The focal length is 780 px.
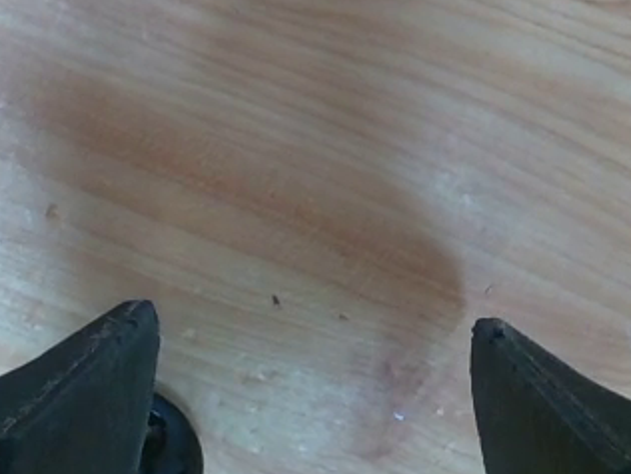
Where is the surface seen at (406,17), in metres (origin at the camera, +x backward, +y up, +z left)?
(-0.141, 0.040, -0.016)

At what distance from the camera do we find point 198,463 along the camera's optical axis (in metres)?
0.16

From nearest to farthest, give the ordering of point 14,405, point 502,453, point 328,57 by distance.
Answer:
point 14,405
point 502,453
point 328,57

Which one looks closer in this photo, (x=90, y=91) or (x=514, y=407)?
(x=514, y=407)

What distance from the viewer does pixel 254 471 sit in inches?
6.54

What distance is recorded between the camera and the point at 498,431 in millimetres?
123

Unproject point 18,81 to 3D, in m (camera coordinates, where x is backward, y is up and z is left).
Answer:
(-0.135, 0.027, 0.052)

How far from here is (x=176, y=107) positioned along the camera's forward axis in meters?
0.14

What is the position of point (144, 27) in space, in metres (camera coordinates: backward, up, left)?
(-0.135, 0.037, 0.030)

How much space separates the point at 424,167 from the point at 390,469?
0.221 feet

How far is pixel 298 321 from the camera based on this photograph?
157 millimetres

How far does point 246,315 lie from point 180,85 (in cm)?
4.6

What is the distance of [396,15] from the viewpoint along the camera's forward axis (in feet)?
0.46

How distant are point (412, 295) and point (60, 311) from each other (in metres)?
0.07

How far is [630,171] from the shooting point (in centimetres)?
15.7

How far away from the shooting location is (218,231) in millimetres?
149

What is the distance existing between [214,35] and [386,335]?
0.07 meters

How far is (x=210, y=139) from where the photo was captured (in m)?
0.14

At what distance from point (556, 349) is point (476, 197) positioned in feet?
0.13

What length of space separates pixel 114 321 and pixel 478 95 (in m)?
0.08

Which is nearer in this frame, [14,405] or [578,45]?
[14,405]

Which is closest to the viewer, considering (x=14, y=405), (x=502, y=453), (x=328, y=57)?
(x=14, y=405)

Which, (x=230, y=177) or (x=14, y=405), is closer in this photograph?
(x=14, y=405)
